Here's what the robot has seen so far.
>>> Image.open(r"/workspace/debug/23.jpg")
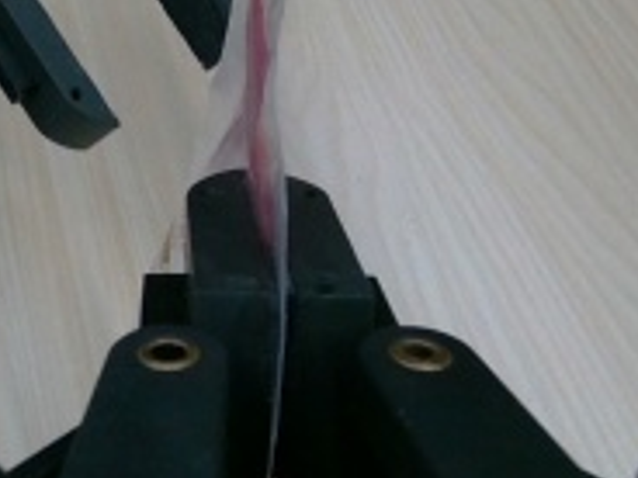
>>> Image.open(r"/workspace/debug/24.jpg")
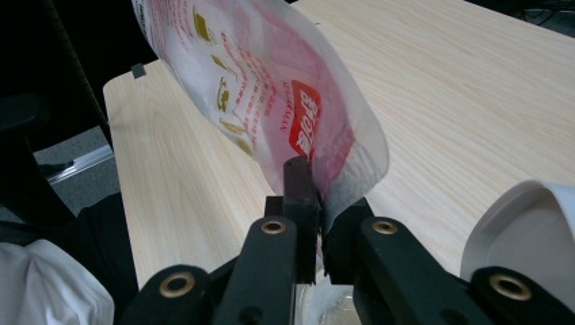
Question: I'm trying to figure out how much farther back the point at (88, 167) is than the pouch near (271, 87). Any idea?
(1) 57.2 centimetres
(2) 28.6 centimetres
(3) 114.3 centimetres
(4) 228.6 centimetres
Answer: 3

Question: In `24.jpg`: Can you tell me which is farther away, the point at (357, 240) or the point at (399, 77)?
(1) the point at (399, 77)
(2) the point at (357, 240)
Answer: 1

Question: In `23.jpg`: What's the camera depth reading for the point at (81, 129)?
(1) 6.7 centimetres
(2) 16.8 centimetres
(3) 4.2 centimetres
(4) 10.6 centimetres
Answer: 2

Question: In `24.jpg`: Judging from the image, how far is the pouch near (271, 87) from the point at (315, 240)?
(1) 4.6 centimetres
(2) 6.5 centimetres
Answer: 2

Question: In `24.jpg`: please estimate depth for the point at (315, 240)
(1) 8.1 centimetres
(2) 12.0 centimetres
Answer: 1

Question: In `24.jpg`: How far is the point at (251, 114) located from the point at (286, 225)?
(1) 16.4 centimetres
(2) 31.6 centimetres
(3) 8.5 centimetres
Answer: 3

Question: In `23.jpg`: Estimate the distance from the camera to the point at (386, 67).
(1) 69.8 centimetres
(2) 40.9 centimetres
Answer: 2

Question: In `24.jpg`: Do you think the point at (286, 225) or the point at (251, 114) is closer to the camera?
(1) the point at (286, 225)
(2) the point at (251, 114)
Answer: 1

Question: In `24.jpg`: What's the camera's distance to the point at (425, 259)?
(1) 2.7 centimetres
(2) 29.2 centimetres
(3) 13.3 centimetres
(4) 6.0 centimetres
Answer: 4

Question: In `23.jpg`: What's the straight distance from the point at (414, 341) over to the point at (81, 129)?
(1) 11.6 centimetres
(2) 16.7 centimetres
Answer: 1

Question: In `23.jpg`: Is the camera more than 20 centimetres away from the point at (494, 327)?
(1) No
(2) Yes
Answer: 2

